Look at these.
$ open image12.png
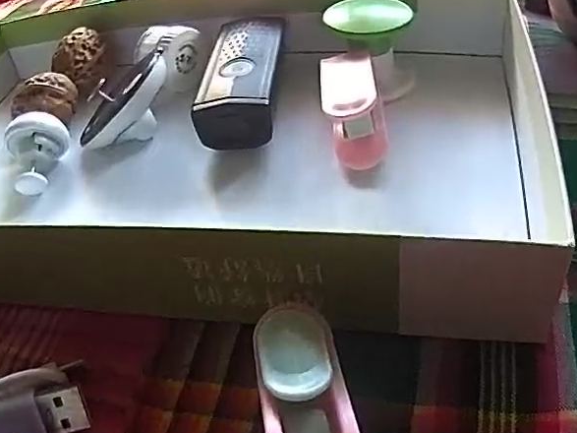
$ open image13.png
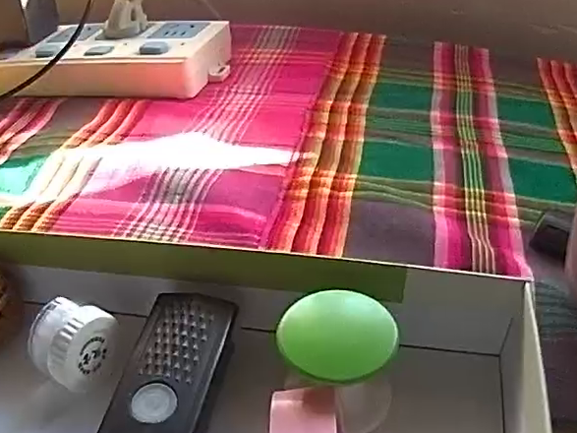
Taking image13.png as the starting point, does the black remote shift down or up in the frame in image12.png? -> up
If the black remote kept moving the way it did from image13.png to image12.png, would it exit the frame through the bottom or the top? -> the top
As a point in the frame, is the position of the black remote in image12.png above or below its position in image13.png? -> above
